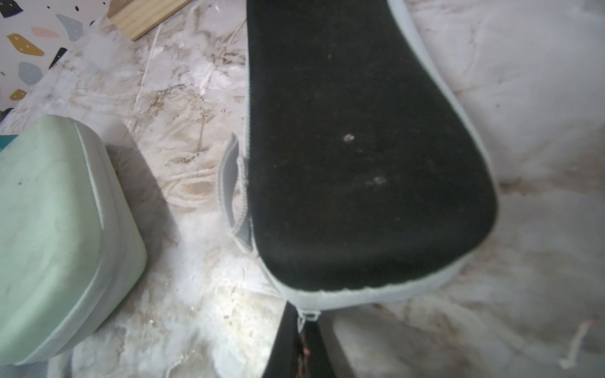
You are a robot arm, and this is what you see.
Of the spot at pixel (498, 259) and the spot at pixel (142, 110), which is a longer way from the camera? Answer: The spot at pixel (142, 110).
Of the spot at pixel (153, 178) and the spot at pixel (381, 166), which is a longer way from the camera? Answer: The spot at pixel (153, 178).
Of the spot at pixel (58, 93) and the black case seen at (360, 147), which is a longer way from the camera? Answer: The spot at pixel (58, 93).
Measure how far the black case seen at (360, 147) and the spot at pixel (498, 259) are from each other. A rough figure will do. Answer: Roughly 7 centimetres.
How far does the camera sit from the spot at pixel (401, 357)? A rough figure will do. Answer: Roughly 8 centimetres.
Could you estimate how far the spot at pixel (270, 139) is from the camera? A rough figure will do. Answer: Roughly 10 centimetres.
